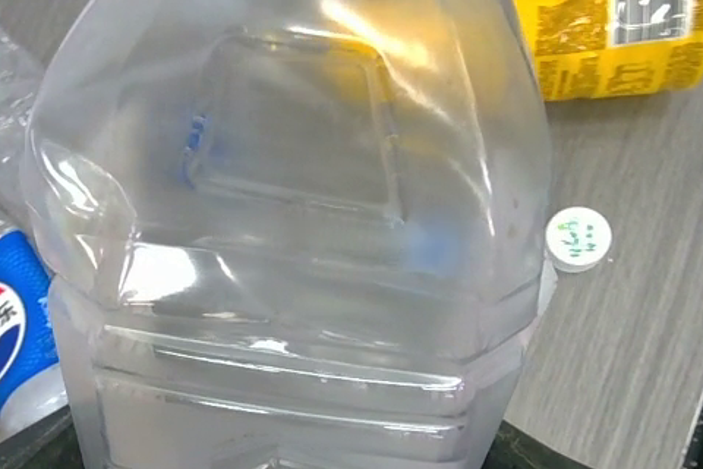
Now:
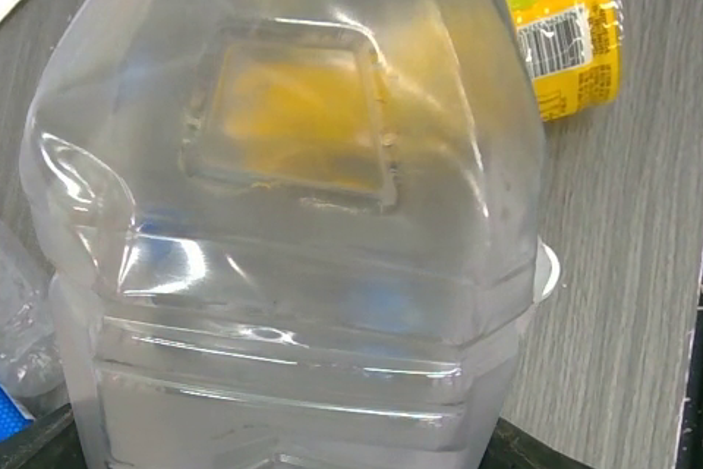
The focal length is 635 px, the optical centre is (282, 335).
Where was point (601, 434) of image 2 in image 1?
[619, 407]
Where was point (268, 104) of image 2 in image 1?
moved
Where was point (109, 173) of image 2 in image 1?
moved
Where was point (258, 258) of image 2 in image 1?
moved
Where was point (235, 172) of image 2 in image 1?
moved
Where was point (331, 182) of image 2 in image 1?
moved
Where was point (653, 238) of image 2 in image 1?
out of view
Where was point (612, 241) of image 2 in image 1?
[665, 226]
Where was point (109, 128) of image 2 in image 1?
moved
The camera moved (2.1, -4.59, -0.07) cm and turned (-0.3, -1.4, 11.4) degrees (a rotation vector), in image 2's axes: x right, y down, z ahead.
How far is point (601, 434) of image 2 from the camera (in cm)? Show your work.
In image 1: (619, 407)
Lens distortion: small
Corrected for the turn = (619, 407) rotated by (0.3, 1.4, -11.4) degrees = (646, 334)
Parallax in y = 334 - 434 = -100 px
Pixels from centre = 334 - 335 = -1 px
Depth = (focal length * move down - pixels from centre * move ahead) / parallax = (635 * (-4.59) - (-1) * (-0.07)) / (-100) = (-2914.65 - 0.07) / (-100) = -2914.72 / (-100) = 29.1 cm
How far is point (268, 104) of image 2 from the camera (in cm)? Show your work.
In image 1: it moved, so can't triangulate
Depth ~ 8.1 cm
